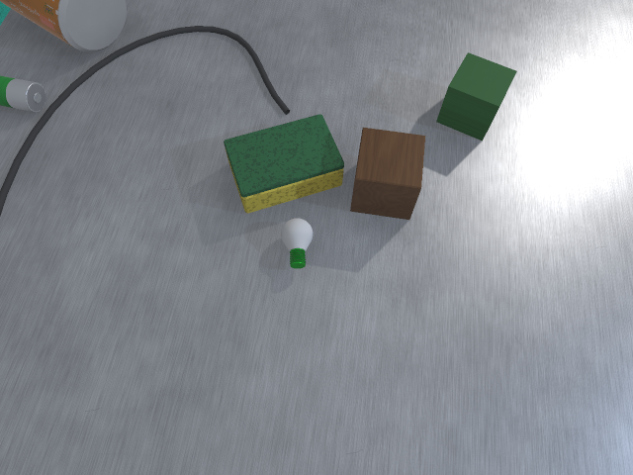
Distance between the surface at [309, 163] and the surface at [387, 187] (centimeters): 6.6 cm
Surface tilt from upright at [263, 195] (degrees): 1 degree
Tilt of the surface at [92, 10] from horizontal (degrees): 90 degrees
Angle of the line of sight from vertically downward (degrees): 27 degrees
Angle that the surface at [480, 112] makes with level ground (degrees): 90 degrees
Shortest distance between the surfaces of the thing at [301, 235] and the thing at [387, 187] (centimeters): 3.8 cm
